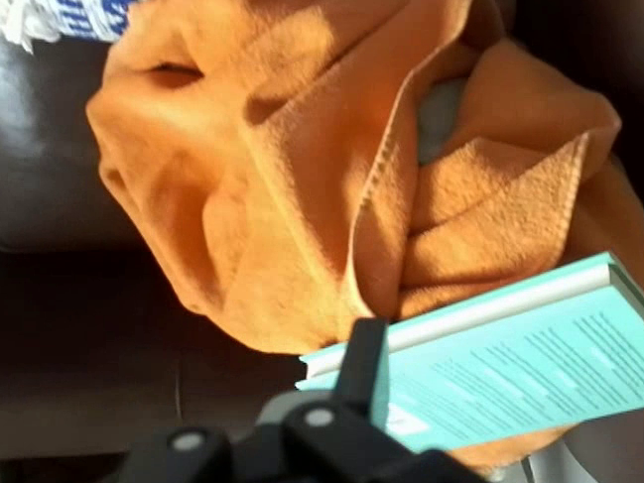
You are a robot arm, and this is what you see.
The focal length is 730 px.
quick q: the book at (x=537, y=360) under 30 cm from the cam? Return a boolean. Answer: false
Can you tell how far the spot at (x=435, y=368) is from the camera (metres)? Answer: roughly 0.469 m
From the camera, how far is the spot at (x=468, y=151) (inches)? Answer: roughly 17.9 in
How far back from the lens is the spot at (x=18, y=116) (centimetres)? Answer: roughly 79.8 cm
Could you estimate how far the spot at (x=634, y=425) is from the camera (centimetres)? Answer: roughly 68.3 cm
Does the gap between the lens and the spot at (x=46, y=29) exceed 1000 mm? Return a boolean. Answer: false
